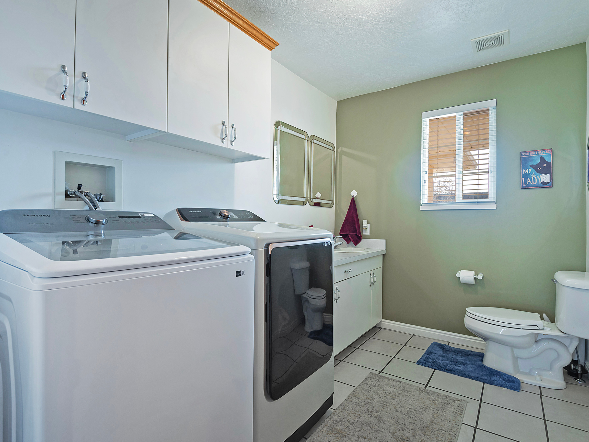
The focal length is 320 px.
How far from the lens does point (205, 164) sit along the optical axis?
216 cm

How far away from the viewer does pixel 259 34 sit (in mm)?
2026

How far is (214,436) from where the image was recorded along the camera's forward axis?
109 cm

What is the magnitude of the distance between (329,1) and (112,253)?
6.44 feet

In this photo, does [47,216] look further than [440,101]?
No

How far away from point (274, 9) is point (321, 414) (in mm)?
2530

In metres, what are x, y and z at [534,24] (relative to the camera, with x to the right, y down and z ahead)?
(1.69, -1.38, 2.22)

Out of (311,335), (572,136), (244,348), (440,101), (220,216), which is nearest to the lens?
(244,348)

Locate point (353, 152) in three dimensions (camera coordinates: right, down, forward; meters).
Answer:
(0.67, -0.78, 3.59)

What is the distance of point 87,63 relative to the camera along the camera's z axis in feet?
4.11

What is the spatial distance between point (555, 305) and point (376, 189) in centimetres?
180

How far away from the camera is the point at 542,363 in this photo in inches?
89.1

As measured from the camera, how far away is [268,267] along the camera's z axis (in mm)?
1416

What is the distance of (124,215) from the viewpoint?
1.57 metres

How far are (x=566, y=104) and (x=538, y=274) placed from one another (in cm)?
138

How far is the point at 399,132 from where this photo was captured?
3276 millimetres

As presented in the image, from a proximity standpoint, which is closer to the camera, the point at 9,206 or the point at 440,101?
the point at 9,206

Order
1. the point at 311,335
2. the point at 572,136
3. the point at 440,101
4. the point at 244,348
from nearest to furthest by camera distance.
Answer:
the point at 244,348
the point at 311,335
the point at 572,136
the point at 440,101

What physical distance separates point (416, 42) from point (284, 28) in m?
1.03

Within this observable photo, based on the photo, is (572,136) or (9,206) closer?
(9,206)

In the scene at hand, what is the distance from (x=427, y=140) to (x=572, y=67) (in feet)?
3.80

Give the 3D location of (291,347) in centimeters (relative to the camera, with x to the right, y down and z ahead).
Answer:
(-1, 61, 153)

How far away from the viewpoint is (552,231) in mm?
2551
